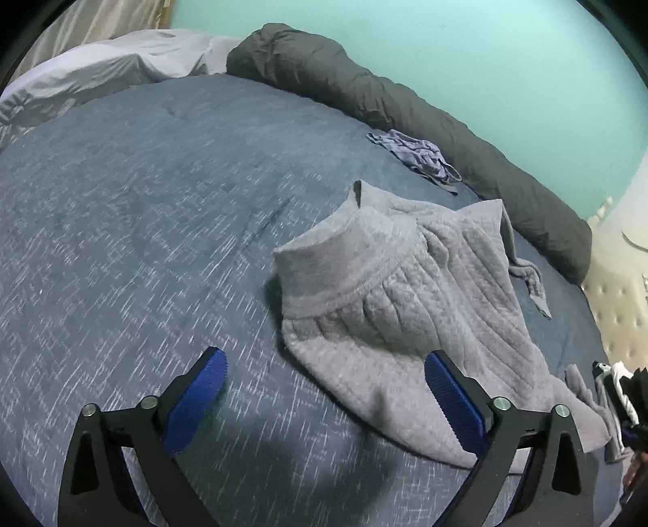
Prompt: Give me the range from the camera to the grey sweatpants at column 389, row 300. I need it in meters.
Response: Approximately 0.15 m.

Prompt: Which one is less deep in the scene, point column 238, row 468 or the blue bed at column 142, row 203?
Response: Point column 238, row 468, it seems.

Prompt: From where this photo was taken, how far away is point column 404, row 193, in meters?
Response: 0.43 m, roughly.

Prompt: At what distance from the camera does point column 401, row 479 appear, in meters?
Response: About 0.13 m from the camera.

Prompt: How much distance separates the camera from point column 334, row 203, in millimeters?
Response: Looks like 307 mm.

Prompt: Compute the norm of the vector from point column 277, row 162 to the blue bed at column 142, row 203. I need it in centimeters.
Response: Around 20 cm, point to point.

